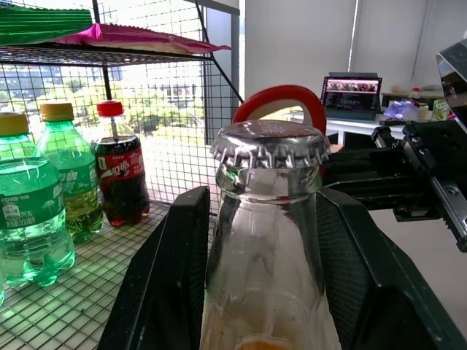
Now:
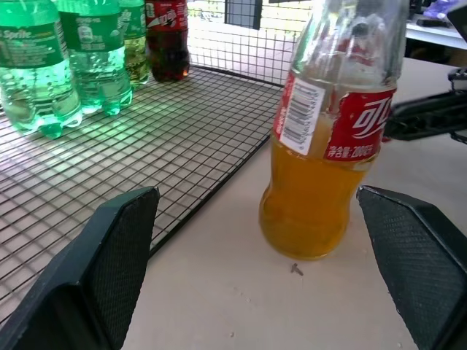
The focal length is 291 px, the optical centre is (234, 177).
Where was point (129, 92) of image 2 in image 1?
[70, 255]
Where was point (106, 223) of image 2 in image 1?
on the gripper
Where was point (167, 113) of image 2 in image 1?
[112, 276]
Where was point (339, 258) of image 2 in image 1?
out of view
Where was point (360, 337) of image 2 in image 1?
out of view
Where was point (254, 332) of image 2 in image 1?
out of view
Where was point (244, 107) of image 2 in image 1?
hidden
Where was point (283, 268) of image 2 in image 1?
out of view
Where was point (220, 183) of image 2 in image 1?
out of view
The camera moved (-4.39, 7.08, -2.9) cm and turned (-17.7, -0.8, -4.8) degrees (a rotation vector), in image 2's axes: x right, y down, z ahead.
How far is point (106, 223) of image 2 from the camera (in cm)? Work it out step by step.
In image 1: it moves with the camera, so can't triangulate
Depth ≈ 6.9 cm
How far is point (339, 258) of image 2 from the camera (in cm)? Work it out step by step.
In image 1: out of view, so can't triangulate
Depth ≈ 18.5 cm
